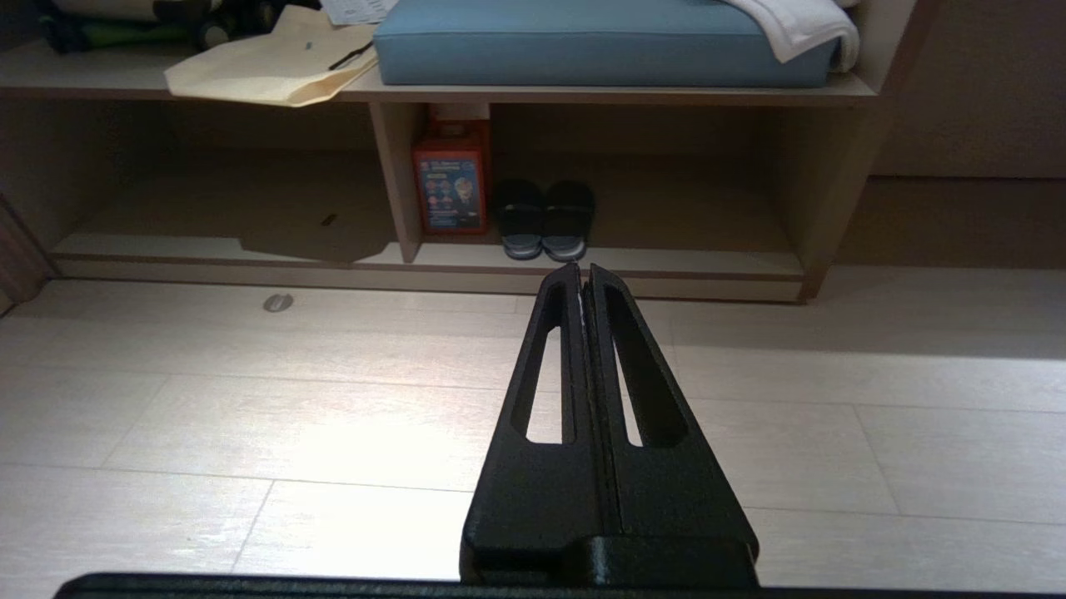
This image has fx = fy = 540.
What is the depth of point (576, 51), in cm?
83.2
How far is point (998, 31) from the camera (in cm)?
120.6
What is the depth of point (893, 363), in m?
0.977
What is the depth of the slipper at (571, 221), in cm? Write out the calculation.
True span: about 10.1 cm
Endpoints: (544, 218), (591, 224)
Apparent span = sqrt((591 - 544)^2 + (224 - 218)^2) = 47 px
Depth = focal length * true span / apparent span = 540 * 10.1 / 47 = 116.0 cm
